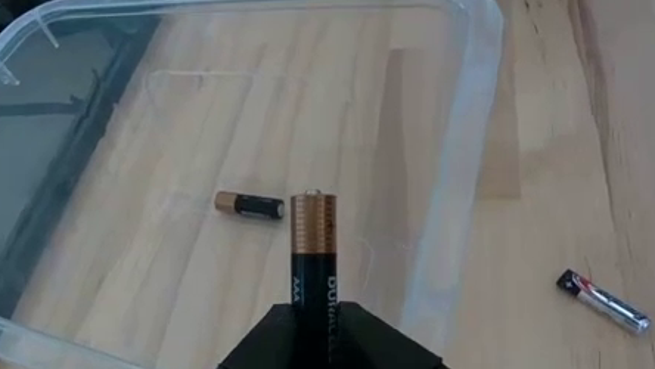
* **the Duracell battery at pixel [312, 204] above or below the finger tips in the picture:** above
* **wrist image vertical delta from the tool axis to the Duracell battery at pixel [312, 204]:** 2.8 cm up
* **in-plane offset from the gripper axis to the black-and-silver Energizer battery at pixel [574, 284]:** 15.5 cm right, 5.1 cm down
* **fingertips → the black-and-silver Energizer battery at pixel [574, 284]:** 21.2 cm
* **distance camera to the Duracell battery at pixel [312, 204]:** 10.2 cm
